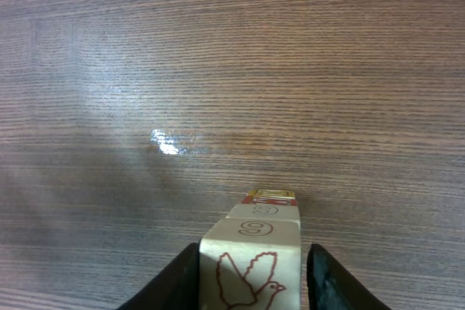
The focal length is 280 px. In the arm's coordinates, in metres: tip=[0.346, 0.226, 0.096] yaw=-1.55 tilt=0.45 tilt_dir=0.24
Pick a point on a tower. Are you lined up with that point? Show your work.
Tower: at (251, 257)
Spot straight below the gripper: (255, 256)
Gap right in the picture ≈ 0.001 m
Gap up in the picture ≈ 0.004 m
Picture right, in the arm's axes = (cos(yaw), sin(yaw)) = (cos(-1.55), sin(-1.55)) = (0.021, -1.000)
Picture up, in the arm's axes = (-sin(yaw), cos(yaw)) = (1.000, 0.021)
Move = gap right × picture right + gap up × picture up = 0.001 × (0.021, -1.000) + 0.004 × (1.000, 0.021) = (0.004, -0.001) m
Target = tip + move = (0.346, 0.226) + (0.004, -0.001) = (0.350, 0.225) m
Distance to move = √(0.004² + (-0.001)²) = 0.004 m
Lined up (within 0.02 m)? 0.004 < 0.02, so yes
